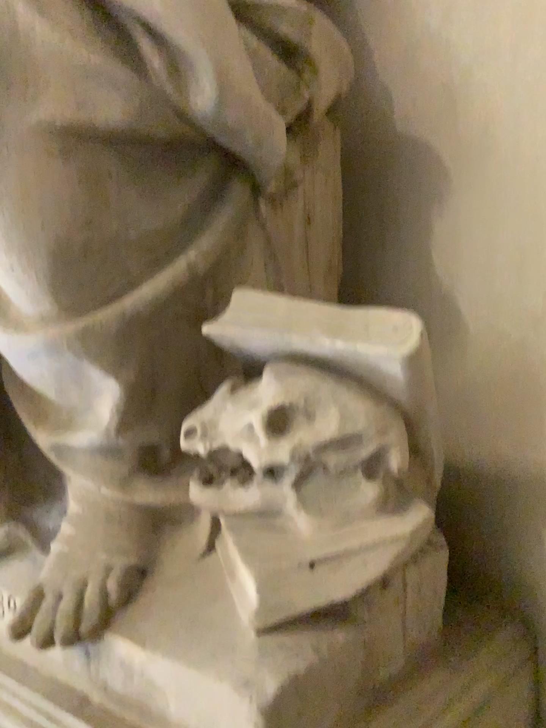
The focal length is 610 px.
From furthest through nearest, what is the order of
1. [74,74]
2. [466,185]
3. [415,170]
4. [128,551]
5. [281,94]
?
[415,170] → [466,185] → [281,94] → [128,551] → [74,74]

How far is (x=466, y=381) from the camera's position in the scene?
1.57 m

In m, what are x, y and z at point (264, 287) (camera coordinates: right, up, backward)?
(-0.02, 0.17, -1.41)

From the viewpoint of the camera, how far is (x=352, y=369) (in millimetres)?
1046

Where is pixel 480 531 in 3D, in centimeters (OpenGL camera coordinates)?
(52, -43, -153)

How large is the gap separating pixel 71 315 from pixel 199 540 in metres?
0.49

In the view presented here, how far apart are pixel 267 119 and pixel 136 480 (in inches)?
30.3

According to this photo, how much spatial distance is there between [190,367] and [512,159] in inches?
35.4

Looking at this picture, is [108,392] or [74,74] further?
[108,392]

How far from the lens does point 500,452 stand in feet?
4.85

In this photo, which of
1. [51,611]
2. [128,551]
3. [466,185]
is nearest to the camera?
[51,611]

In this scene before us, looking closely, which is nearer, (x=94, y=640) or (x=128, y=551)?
(x=94, y=640)

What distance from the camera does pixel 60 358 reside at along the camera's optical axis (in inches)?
42.6

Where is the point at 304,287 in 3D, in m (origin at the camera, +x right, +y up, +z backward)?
(0.08, 0.19, -1.52)

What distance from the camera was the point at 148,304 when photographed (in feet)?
3.62

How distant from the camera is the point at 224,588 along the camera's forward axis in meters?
1.06

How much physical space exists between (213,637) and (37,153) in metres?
0.83

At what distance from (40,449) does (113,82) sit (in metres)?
0.79

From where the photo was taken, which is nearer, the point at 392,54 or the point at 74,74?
the point at 74,74

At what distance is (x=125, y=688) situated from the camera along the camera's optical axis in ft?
3.32

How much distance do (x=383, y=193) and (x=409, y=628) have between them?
3.98 feet

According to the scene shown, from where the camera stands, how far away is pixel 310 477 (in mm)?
1019

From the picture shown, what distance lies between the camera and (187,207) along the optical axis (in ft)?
3.98
